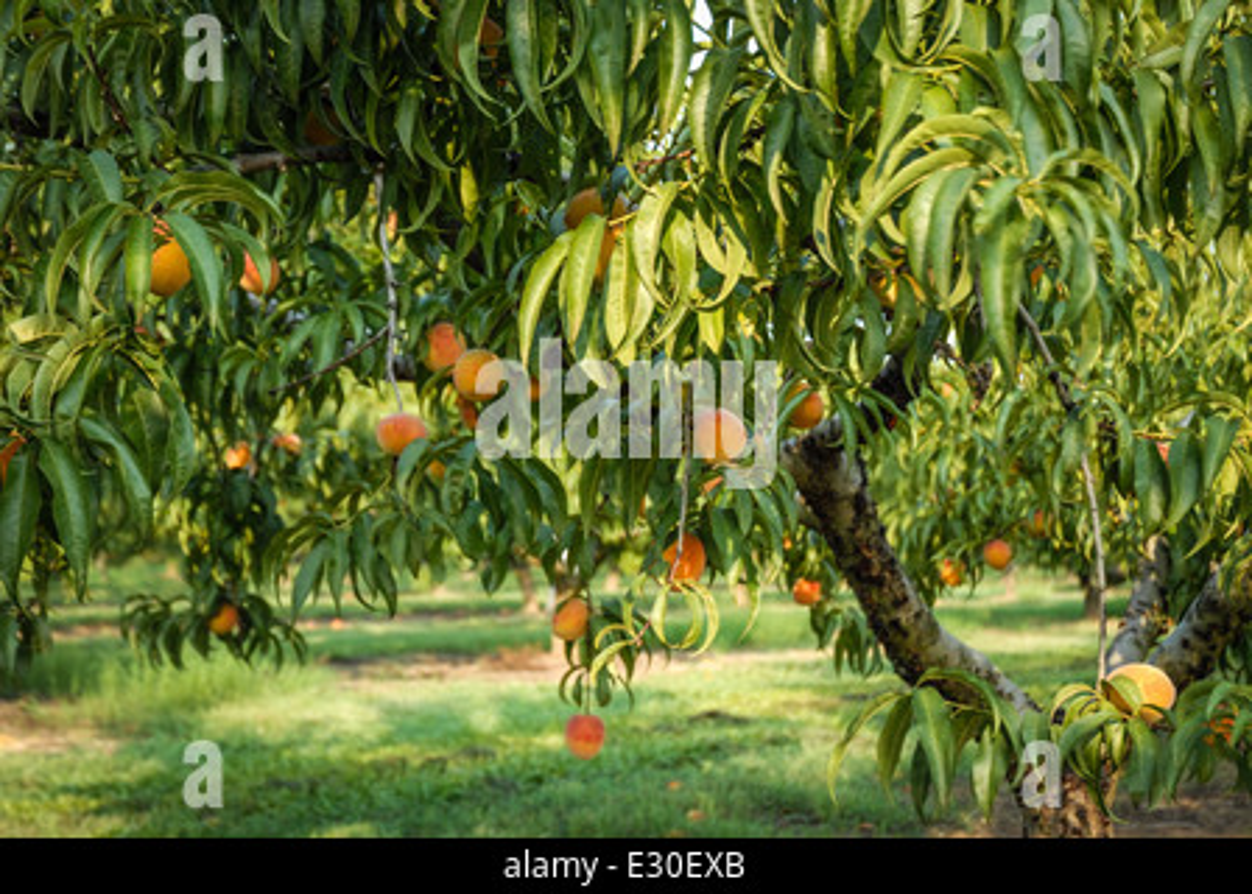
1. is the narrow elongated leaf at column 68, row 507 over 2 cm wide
yes
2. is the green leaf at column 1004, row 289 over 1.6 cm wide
yes
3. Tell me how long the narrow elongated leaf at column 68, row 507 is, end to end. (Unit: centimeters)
Judging from the image, the narrow elongated leaf at column 68, row 507 is about 15 cm long.
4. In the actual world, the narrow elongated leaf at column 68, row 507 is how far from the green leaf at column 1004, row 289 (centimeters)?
The straight-line distance between the narrow elongated leaf at column 68, row 507 and the green leaf at column 1004, row 289 is 94 cm.
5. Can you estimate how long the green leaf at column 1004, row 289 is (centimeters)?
Along its longest axis, the green leaf at column 1004, row 289 measures 13 cm.
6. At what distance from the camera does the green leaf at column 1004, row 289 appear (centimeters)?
Measured from the camera, the green leaf at column 1004, row 289 is 143 cm away.
